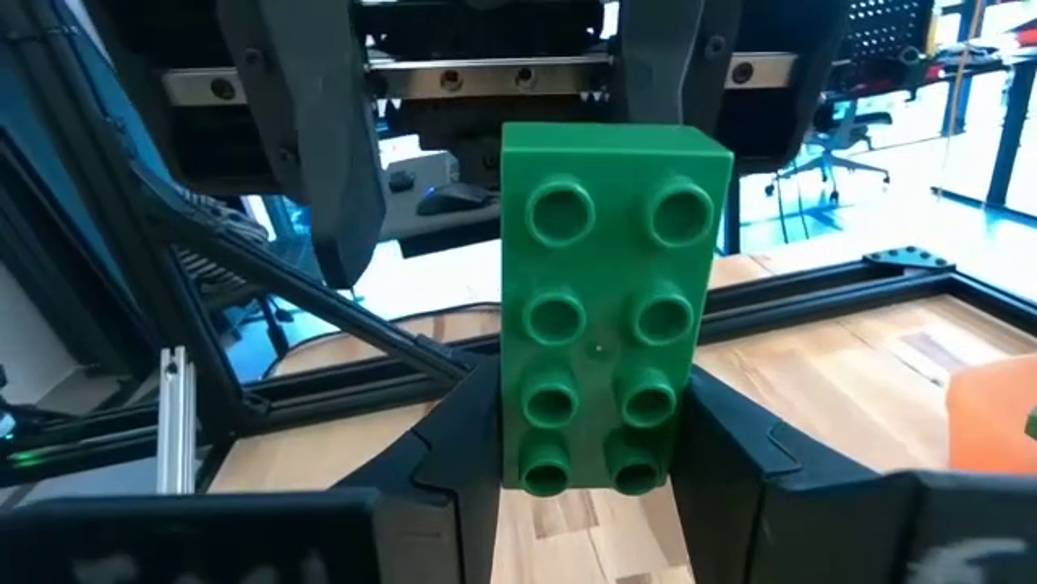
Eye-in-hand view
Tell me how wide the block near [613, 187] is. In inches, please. In reality, the block near [613, 187] is 1.2 inches wide.
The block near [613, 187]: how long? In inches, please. The span of the block near [613, 187] along its longest direction is 2.6 inches.
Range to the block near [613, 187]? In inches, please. Measured from the camera, the block near [613, 187] is 3.0 inches away.
